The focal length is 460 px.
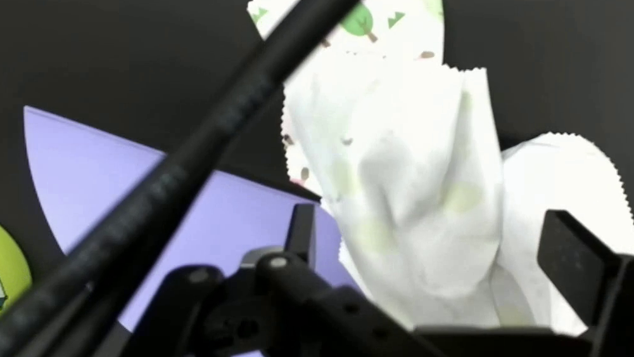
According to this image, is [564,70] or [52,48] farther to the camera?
[52,48]

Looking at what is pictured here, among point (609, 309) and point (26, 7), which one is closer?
point (609, 309)

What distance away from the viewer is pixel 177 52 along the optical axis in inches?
8.32

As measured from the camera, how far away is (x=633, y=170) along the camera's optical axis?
0.195m

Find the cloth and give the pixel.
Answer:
(405,149)

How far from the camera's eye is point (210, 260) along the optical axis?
9.55 inches

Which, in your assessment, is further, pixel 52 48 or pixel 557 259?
pixel 52 48

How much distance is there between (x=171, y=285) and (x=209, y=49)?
130 mm

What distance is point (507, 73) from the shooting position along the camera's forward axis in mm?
191

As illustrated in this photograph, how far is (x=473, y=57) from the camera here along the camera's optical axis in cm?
19.1

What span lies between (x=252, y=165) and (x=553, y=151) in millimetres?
136

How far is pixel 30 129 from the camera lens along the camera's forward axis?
9.29 inches

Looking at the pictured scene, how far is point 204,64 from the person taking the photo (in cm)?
21.1

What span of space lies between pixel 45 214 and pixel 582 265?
0.810ft

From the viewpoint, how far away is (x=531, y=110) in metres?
0.194

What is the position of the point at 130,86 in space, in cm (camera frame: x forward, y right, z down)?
(22.0, -8.6, -4.3)

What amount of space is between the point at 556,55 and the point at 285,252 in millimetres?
142

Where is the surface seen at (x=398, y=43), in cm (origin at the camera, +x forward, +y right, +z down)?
(18.1, 3.2, -5.3)
